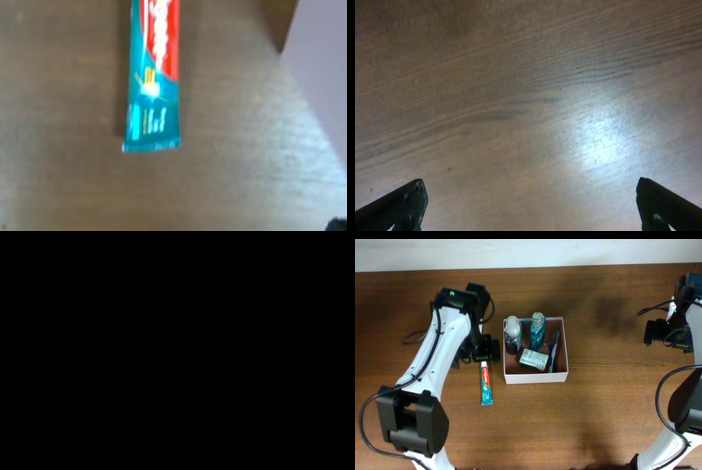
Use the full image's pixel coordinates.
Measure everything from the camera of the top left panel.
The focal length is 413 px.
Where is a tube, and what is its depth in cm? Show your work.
Pixel: (154, 28)
Edge pixels: (130, 12), (178, 12)
Apparent span = 178 - 130 = 48 px
True span: about 2.2 cm
Distance from the camera = focal length * true span / apparent span = 413 * 2.2 / 48 = 18.9 cm
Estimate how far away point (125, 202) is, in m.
0.282
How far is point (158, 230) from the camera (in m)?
0.296
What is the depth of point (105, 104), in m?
0.239
